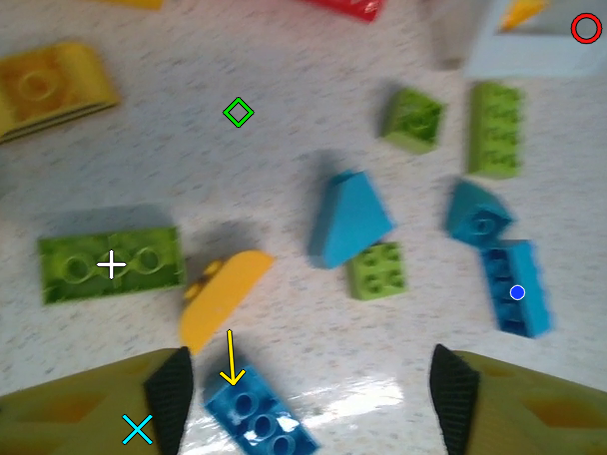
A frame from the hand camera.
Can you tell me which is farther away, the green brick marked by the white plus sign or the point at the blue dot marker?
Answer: point at the blue dot marker
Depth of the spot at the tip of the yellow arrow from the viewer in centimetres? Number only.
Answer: 20.8
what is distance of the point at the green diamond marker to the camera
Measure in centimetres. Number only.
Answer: 23.3
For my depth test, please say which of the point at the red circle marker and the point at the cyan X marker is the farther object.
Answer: point at the red circle marker
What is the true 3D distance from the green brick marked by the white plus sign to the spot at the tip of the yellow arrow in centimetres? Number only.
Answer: 8.8
